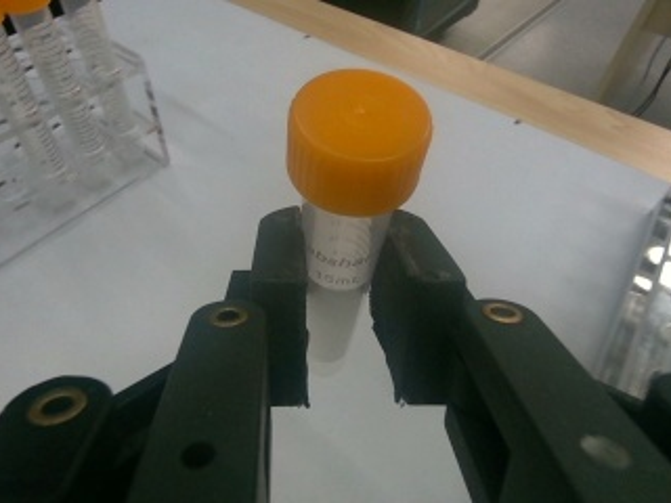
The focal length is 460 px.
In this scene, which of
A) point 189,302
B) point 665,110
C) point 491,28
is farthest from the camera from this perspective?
point 491,28

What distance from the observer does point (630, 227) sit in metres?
0.280

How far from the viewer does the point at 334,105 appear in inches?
2.42

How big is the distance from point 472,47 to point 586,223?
179.4 cm

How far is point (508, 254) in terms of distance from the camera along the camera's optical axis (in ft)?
0.858

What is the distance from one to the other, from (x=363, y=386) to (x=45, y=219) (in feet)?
0.655

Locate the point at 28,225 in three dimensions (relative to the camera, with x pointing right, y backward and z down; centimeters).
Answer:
(-17.2, -24.3, -1.5)

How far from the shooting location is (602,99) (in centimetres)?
144.6

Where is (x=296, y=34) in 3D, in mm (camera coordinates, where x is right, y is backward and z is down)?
(-36, -410, -197)

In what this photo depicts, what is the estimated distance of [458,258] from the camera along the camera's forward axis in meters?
0.258

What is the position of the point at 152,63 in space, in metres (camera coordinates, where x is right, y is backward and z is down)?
(-0.153, -0.369, -0.156)

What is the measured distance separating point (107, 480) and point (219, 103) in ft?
1.049

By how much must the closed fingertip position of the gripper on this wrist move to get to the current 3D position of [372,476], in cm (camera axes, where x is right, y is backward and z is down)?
(1.3, -7.1, 8.4)

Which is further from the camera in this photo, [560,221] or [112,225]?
[560,221]

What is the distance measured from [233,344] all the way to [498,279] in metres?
0.211

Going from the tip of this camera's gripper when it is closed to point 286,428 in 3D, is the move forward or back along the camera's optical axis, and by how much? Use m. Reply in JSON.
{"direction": "forward", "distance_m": 0.080}

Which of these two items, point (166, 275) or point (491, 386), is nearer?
point (491, 386)

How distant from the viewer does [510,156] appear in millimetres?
316

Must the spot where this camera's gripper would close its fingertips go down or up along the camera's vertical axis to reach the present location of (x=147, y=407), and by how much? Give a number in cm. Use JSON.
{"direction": "down", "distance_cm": 1.8}

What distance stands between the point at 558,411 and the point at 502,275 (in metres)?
0.207

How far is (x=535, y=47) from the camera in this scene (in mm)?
1872

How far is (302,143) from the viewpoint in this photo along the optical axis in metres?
0.061

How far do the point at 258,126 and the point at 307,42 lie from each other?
128 millimetres

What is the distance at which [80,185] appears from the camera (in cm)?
25.6

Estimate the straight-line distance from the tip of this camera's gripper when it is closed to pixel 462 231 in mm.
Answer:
174

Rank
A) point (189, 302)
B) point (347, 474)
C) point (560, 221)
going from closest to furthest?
point (347, 474)
point (189, 302)
point (560, 221)

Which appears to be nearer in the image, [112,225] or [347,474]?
[347,474]
